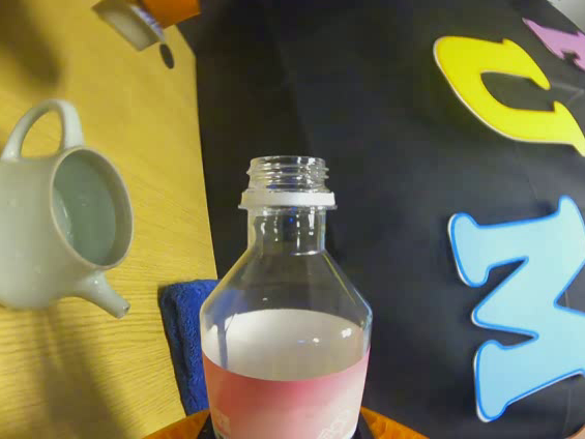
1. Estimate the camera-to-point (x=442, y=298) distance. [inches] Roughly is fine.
Depth: 17 in.
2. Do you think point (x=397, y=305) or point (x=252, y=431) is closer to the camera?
Point (x=252, y=431), I think.
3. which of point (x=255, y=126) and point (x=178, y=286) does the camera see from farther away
That's point (x=255, y=126).
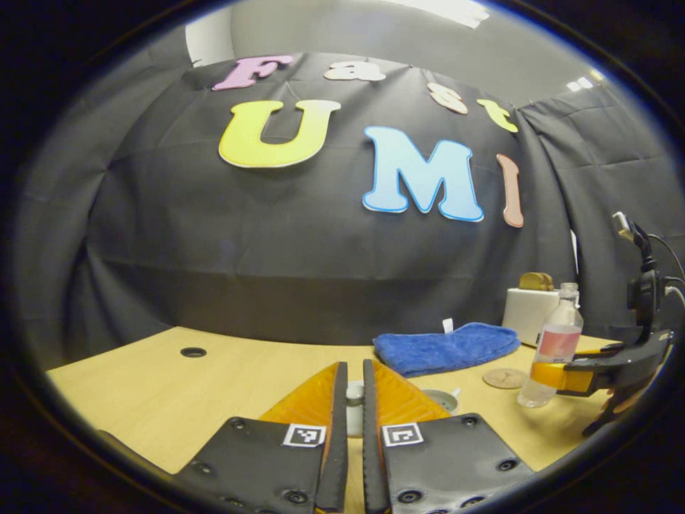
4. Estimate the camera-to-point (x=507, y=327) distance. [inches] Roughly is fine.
Depth: 21 in.
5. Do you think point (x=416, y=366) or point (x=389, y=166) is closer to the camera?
Point (x=416, y=366), I think.
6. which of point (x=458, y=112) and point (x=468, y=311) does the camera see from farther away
That's point (x=458, y=112).
